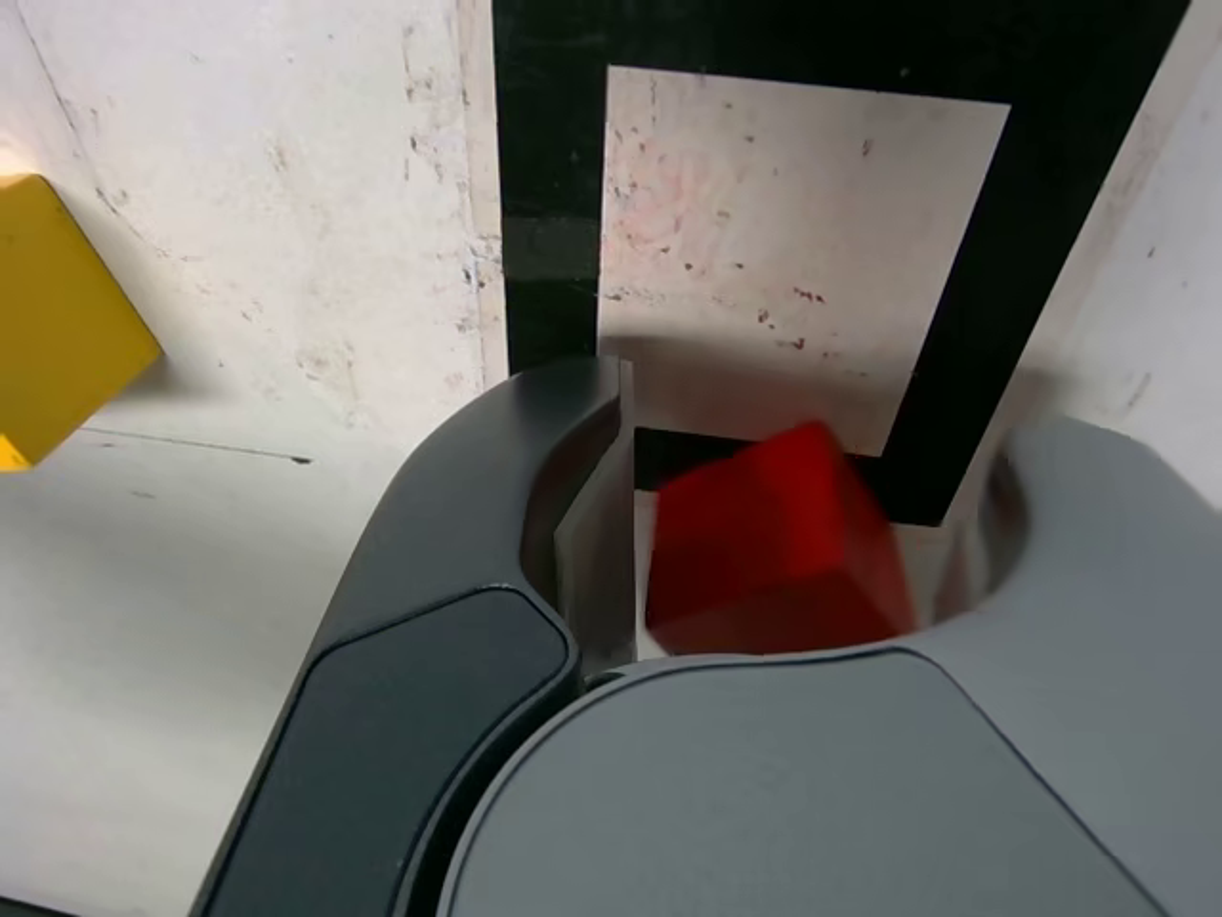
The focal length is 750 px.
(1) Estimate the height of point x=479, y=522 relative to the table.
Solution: 69 millimeters
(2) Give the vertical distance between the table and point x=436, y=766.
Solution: 97 millimeters
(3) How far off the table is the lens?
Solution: 125 millimeters
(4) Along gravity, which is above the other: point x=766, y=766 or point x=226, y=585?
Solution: point x=766, y=766
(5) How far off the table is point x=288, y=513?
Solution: 0 millimeters
